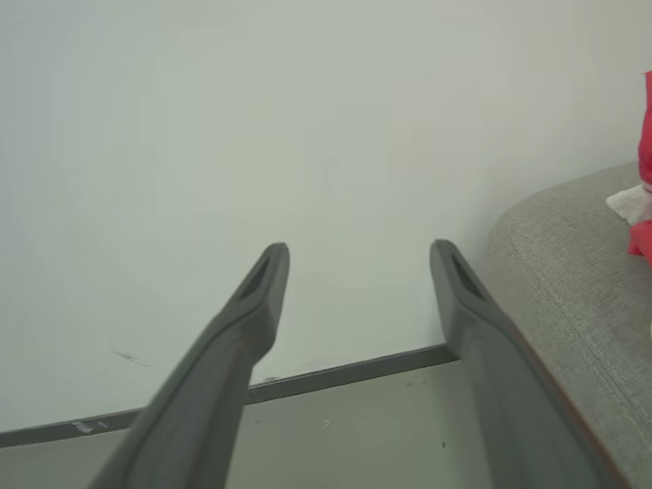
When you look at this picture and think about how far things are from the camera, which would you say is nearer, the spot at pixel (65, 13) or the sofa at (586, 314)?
The sofa at (586, 314) is nearer.
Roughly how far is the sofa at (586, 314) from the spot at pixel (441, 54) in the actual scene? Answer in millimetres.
Around 238 mm, point to point.
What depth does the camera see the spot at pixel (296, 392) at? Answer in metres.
0.619 m.
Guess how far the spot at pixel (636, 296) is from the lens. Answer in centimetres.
Looks like 19.7 cm.
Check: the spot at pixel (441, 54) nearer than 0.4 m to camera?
Yep.
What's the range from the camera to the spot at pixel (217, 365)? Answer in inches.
2.8 in, roughly.
